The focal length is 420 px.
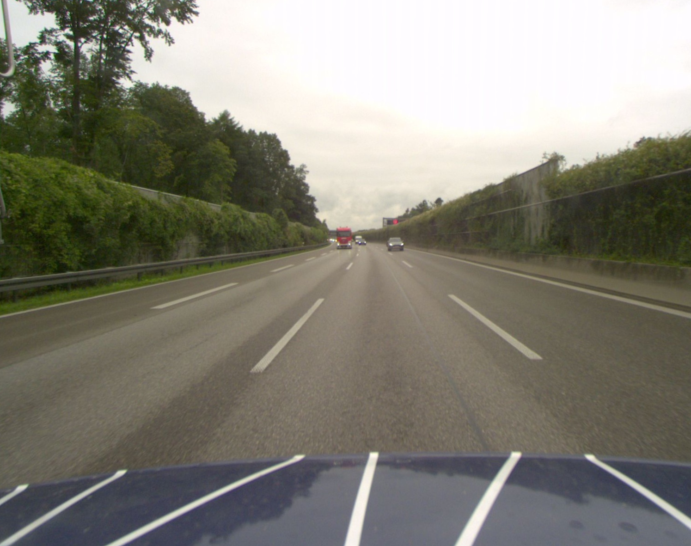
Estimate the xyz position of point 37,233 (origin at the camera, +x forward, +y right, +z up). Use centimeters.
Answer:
(1416, -977, 132)

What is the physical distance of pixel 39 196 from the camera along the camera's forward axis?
46.1 ft

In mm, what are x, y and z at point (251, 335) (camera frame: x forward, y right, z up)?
(7873, -1660, -1108)

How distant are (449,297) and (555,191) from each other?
7807 mm

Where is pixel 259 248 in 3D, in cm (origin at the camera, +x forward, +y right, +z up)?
(4051, -790, 247)

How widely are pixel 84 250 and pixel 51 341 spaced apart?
9705 millimetres

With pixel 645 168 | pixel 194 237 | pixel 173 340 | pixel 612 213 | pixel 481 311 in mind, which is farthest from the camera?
pixel 194 237

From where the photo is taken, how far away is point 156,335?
826 centimetres

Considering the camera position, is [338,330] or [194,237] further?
[194,237]

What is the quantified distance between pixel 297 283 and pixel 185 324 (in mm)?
7636

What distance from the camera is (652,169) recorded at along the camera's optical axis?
991cm

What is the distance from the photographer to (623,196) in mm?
11238

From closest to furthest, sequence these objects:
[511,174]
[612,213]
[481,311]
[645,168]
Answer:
1. [481,311]
2. [645,168]
3. [612,213]
4. [511,174]

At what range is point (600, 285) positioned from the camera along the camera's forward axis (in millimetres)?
11113

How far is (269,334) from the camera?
7866mm

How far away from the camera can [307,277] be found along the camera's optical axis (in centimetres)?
1903

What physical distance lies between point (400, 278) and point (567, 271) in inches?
247

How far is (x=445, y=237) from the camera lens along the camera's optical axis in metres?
39.2

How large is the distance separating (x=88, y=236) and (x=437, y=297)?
43.1 feet

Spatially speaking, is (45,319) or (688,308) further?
(45,319)

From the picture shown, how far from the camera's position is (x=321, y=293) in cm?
1339

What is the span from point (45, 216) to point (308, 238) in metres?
62.6

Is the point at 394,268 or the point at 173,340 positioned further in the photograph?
the point at 394,268
